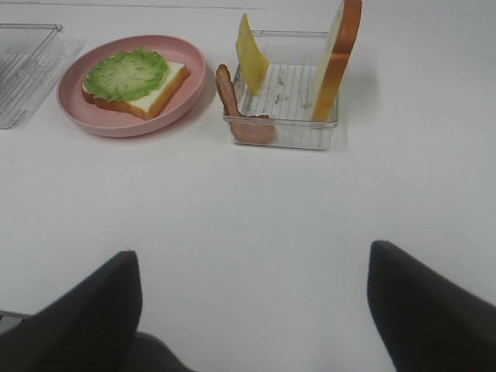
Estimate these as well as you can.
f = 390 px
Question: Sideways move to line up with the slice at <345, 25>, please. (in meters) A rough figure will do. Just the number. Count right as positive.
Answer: 0.11

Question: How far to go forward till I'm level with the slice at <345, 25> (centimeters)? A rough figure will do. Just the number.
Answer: 33

